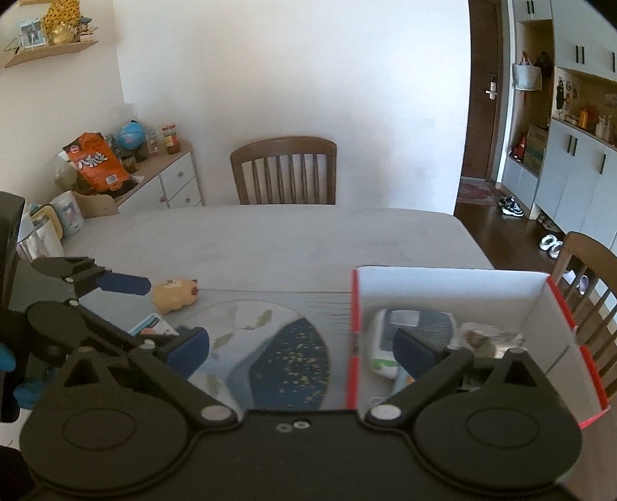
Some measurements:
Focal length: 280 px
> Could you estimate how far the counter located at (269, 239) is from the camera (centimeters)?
58.4 cm.
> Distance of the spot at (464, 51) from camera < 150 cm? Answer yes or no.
Yes.
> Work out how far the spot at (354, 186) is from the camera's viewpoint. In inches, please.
51.3 in.
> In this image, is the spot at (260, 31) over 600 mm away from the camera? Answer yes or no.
Yes.
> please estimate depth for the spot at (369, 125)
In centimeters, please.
111.7 cm.
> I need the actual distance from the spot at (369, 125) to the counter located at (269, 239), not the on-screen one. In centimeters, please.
84.3 cm.
